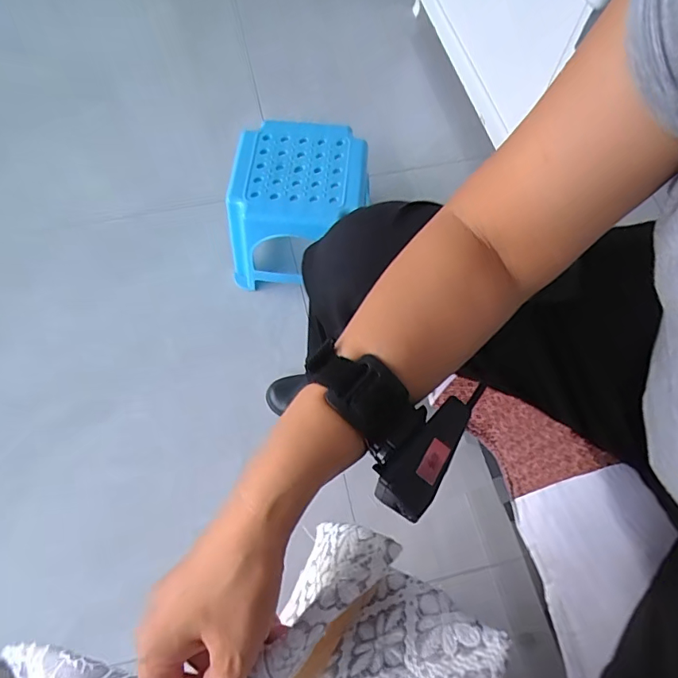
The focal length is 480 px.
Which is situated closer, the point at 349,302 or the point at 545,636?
the point at 349,302

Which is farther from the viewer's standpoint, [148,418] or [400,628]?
[148,418]

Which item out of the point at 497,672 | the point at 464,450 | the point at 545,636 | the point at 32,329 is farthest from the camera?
the point at 32,329

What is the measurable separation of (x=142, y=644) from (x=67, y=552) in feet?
2.105

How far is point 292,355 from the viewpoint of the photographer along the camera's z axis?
867 millimetres

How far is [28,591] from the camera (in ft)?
2.336

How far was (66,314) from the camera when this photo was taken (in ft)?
2.907

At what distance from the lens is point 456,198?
0.291m

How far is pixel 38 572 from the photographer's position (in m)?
0.725

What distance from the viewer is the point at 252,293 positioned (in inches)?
36.54

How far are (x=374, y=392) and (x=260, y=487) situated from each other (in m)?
0.074

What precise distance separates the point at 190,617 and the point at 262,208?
65.3cm

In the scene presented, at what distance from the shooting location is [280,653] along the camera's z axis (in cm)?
24.8

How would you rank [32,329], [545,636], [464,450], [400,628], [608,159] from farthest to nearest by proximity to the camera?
[32,329] > [464,450] > [545,636] > [400,628] > [608,159]

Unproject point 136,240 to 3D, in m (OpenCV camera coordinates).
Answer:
(-0.411, -0.201, 0.966)

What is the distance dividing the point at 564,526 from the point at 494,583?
12.46 inches

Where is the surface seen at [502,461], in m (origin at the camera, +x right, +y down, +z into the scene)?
(0.202, 0.152, 0.587)

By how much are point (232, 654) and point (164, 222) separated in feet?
2.998

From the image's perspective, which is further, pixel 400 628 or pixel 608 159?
pixel 400 628

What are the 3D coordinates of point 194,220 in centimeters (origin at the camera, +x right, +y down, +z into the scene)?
(-30.3, -24.8, 99.2)

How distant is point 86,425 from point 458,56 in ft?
4.160

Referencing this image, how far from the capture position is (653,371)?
1.142 ft

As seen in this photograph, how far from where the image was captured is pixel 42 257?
36.55 inches
